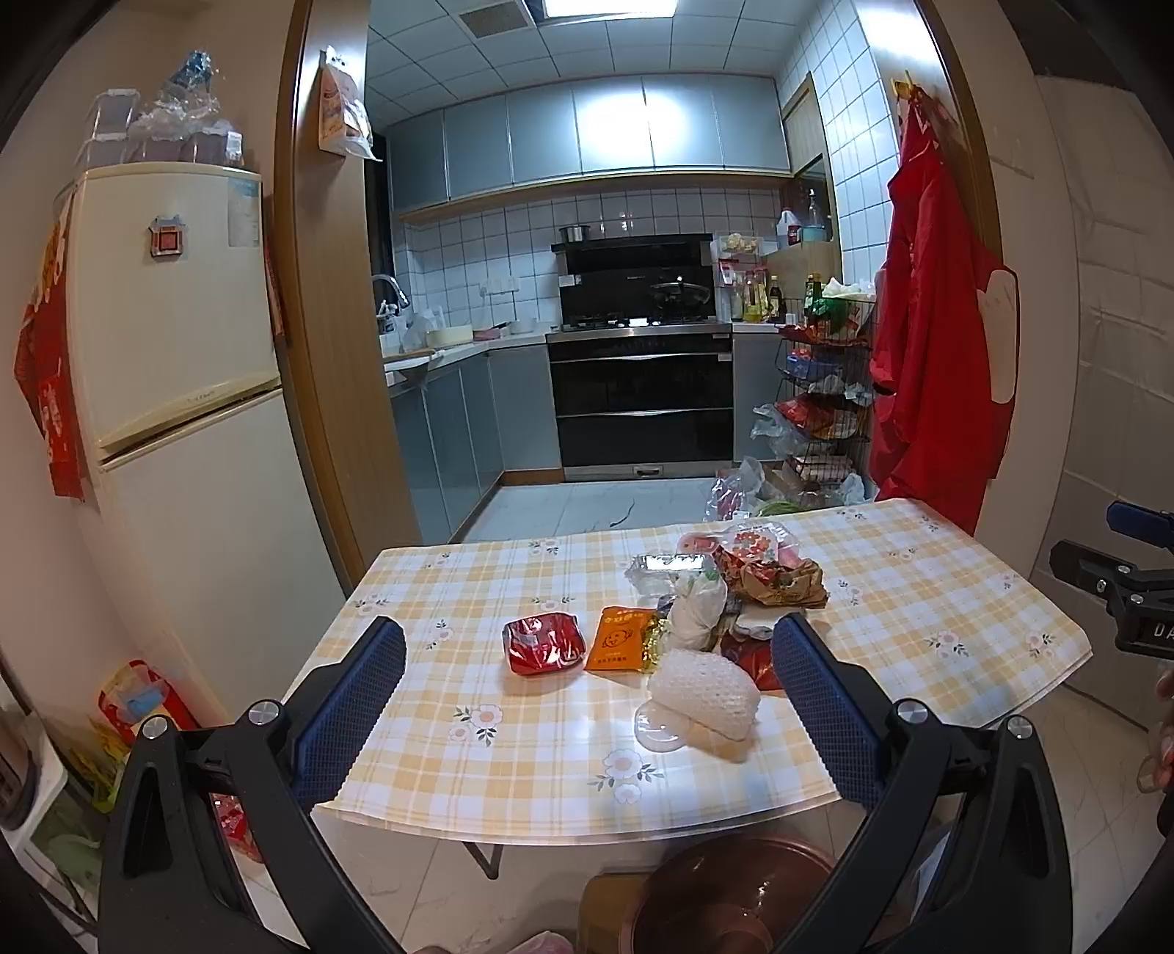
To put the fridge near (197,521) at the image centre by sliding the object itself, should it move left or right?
Right
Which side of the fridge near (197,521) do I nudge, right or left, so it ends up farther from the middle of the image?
Right
